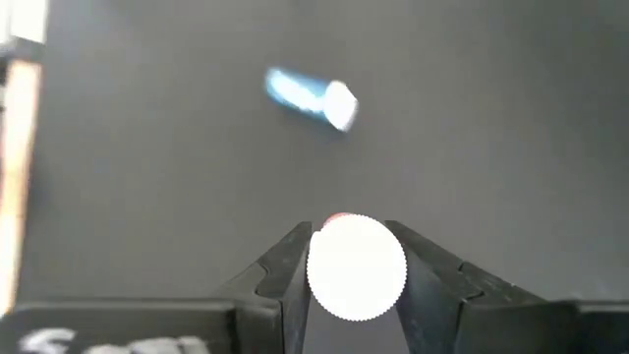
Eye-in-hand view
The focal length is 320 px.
<question>How far is point <287, 272> from where the picture was taken, in centimeters?</question>
<answer>Maybe 6.7 cm.</answer>
<question>How far is point <138, 155> from where the picture was taken, in centimeters?</question>
<answer>Maybe 27.4 cm.</answer>
<question>How far is point <486, 241> from where the picture was taken, in centimeters?</question>
<answer>Maybe 20.4 cm.</answer>
